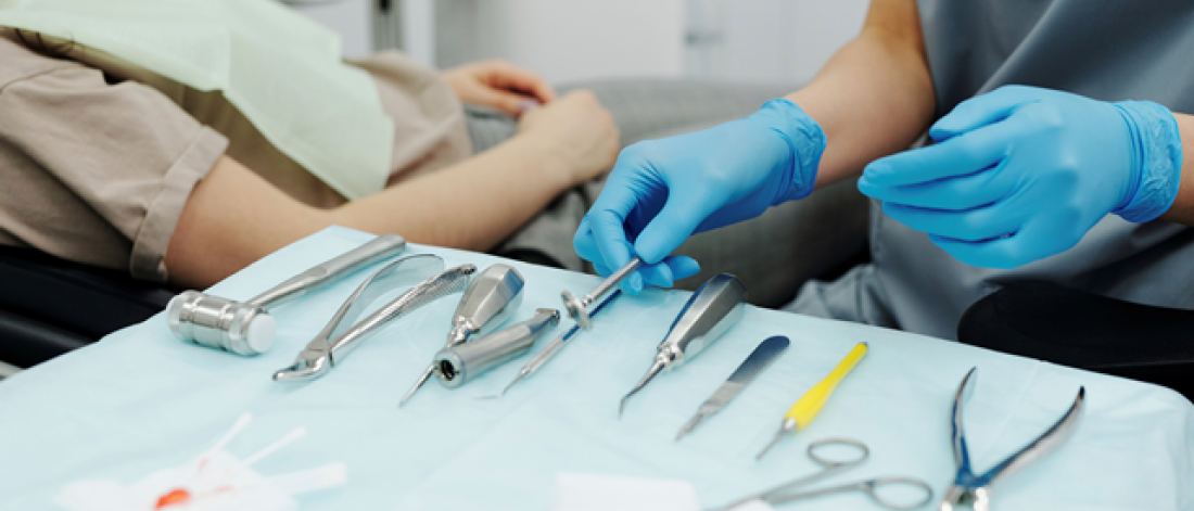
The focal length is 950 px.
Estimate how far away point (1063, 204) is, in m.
0.590
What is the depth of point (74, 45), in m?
0.819
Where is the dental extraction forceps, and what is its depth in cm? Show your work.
Position in the image: (371, 323)
Edge pixels: (274, 379), (469, 264)
Size in the image = sqrt((469 - 274)**2 + (379 - 264)**2) = 226 px
Real size ~ 14.2 cm
Depth = focal length * real size / size in the image = 950 * 14.2 / 226 = 59.7 cm
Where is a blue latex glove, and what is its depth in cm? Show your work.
Position in the image: (1030, 173)
Edge pixels: (859, 189), (1179, 149)
Size in the image = sqrt((1179 - 859)**2 + (189 - 149)**2) = 322 px
Real size ~ 20.4 cm
Depth = focal length * real size / size in the image = 950 * 20.4 / 322 = 60.2 cm
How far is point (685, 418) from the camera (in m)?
0.507
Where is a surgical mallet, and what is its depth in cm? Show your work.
Position in the image: (252, 313)
Edge pixels: (178, 336), (405, 244)
Size in the image = sqrt((405 - 178)**2 + (336 - 244)**2) = 245 px
Real size ~ 14.8 cm
Depth = focal length * real size / size in the image = 950 * 14.8 / 245 = 57.4 cm
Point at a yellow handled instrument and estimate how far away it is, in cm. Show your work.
Position in the image: (815, 398)
Edge pixels: (757, 459), (866, 343)
Size in the image = sqrt((866 - 757)**2 + (459 - 343)**2) = 159 px
Real size ~ 8.4 cm
Depth = focal length * real size / size in the image = 950 * 8.4 / 159 = 50.2 cm
